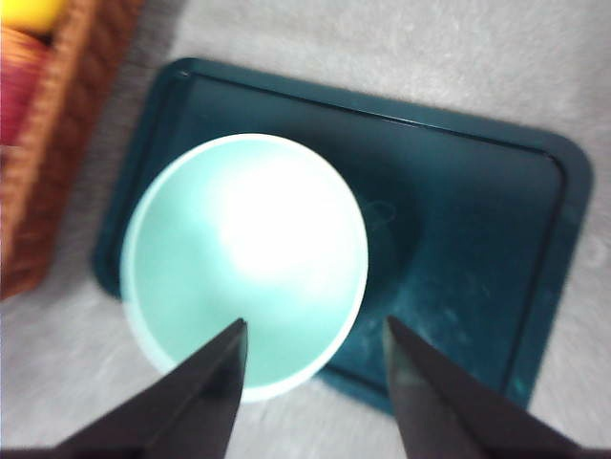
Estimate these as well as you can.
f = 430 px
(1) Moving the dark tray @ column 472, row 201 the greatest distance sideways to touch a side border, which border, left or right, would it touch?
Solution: Left.
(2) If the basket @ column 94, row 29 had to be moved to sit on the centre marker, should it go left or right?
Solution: Right.
